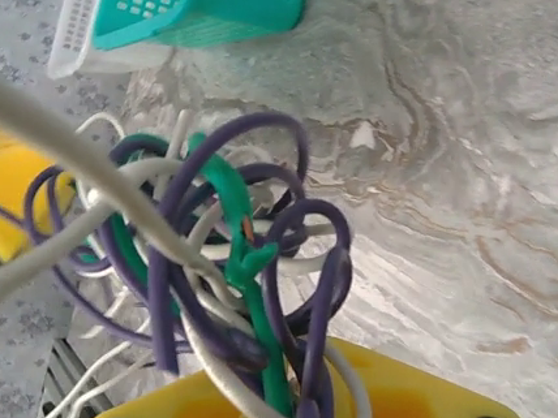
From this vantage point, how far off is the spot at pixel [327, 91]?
35cm
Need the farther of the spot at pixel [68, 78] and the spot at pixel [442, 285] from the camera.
The spot at pixel [68, 78]
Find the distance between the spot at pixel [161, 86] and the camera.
63cm
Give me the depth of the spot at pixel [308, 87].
37cm
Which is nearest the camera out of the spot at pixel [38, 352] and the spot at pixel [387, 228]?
The spot at pixel [387, 228]
